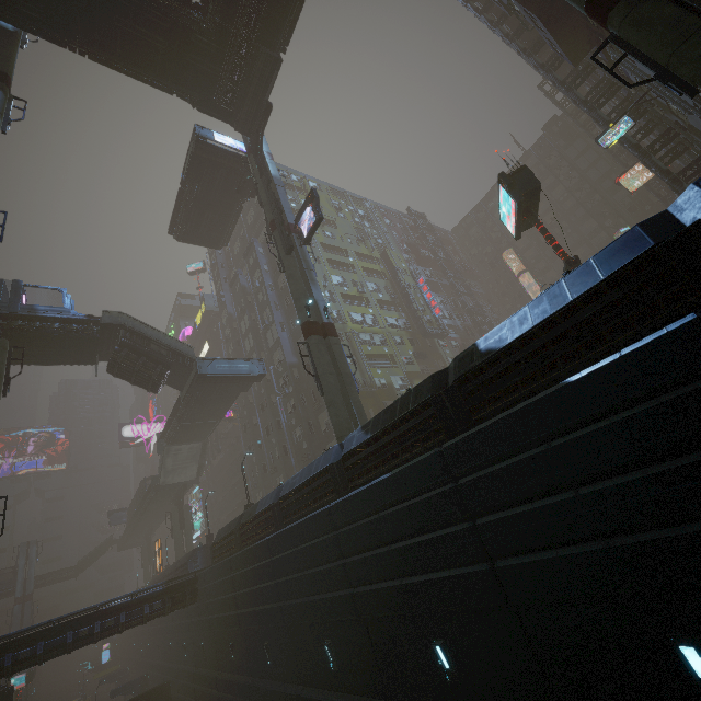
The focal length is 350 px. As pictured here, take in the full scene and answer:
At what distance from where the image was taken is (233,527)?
22.2m

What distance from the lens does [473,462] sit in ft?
27.9

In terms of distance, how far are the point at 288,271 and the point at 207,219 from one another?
1721 cm

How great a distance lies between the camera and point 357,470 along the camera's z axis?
12.6m

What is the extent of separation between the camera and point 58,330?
24828 mm

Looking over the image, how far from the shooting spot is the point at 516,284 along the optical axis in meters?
66.2

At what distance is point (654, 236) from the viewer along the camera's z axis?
21.4 feet

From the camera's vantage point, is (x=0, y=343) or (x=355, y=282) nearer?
(x=0, y=343)

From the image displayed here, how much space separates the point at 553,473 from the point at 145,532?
78.0 metres

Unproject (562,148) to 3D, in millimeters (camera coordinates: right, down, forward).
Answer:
(36735, -35026, 60750)

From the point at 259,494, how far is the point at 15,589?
49829 mm

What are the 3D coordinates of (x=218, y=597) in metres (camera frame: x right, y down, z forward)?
(-8.51, 15.93, 22.61)

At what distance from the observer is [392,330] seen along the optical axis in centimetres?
4550

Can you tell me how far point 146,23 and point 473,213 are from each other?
223 feet

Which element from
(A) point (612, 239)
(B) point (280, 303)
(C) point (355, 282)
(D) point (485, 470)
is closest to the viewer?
(D) point (485, 470)

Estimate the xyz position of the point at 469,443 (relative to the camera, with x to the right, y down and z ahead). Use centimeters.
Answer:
(292, 228, 862)

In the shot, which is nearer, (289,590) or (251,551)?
(289,590)

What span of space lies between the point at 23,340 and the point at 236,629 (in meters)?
23.6

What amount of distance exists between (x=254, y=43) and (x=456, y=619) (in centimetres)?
3252

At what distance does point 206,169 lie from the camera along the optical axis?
3022 cm

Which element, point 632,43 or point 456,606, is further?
point 632,43

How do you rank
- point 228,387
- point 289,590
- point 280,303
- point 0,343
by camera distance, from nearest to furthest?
point 289,590 < point 0,343 < point 228,387 < point 280,303

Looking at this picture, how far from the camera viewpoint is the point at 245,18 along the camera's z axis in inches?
882
